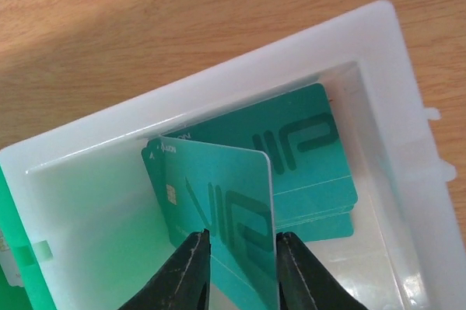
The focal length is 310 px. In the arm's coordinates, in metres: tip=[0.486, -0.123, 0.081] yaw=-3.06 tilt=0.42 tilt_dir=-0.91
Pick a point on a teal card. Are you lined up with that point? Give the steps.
Teal card: at (212, 187)
Where the gripper would land: (245, 242)
Gap right in the picture ≈ -0.015 m
Gap up in the picture ≈ 0.013 m
Picture right, in the arm's axes = (cos(yaw), sin(yaw)) = (cos(-3.06), sin(-3.06)) = (-0.997, -0.082)
Picture up, in the arm's axes = (-sin(yaw), cos(yaw)) = (0.082, -0.997)
Move = gap right × picture right + gap up × picture up = -0.015 × (-0.997, -0.082) + 0.013 × (0.082, -0.997) = (0.016, -0.012) m
Target = tip + move = (0.486, -0.123) + (0.016, -0.012) = (0.502, -0.135) m
Length of the move = √(0.016² + (-0.012)²) = 0.02000 m
Lined up (within 0.02 m)? 0.02000 ≥ 0.02, so no
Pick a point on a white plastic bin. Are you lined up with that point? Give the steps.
White plastic bin: at (77, 179)
Where the gripper would land: (245, 242)
Gap right in the picture ≈ -0.060 m
Gap up in the picture ≈ 0.017 m
Picture right, in the arm's axes = (cos(yaw), sin(yaw)) = (cos(-3.06), sin(-3.06)) = (-0.997, -0.082)
Picture up, in the arm's axes = (-sin(yaw), cos(yaw)) = (0.082, -0.997)
Move = gap right × picture right + gap up × picture up = -0.060 × (-0.997, -0.082) + 0.017 × (0.082, -0.997) = (0.061, -0.012) m
Target = tip + move = (0.486, -0.123) + (0.061, -0.012) = (0.547, -0.135) m
Length of the move = √(0.061² + (-0.012)²) = 0.062 m
Lined up (within 0.02 m)? 0.062 ≥ 0.02, so no
